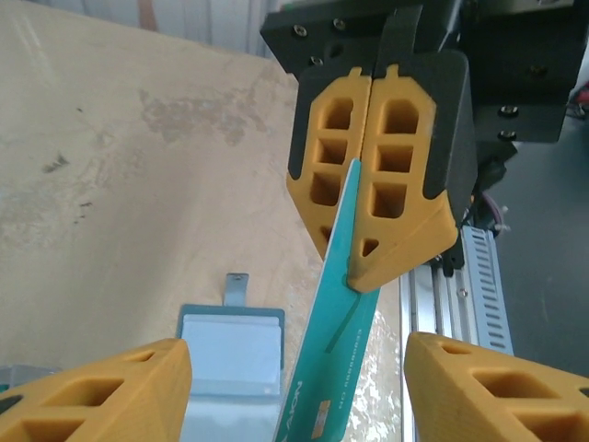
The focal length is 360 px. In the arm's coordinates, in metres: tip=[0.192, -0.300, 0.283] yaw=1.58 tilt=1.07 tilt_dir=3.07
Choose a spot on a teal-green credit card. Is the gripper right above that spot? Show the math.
Teal-green credit card: at (317, 404)
Going straight down, the gripper lands at: (292, 351)
Error right in the picture ≈ 0.011 m
Error up in the picture ≈ -0.010 m
Picture right, in the arm's axes = (cos(yaw), sin(yaw)) = (cos(1.58), sin(1.58)) = (-0.009, 1.000)
Picture up, in the arm's axes = (-sin(yaw), cos(yaw)) = (-1.000, -0.009)
Move = error right × picture right + error up × picture up = 0.011 × (-0.009, 1.000) + (-0.010) × (-1.000, -0.009) = (0.010, 0.011) m
Target = tip + move = (0.192, -0.300) + (0.010, 0.011) = (0.202, -0.289) m
Distance to move = √(0.010² + 0.011²) = 0.015 m
Lined up (within 0.02 m)? 0.015 < 0.02, so yes
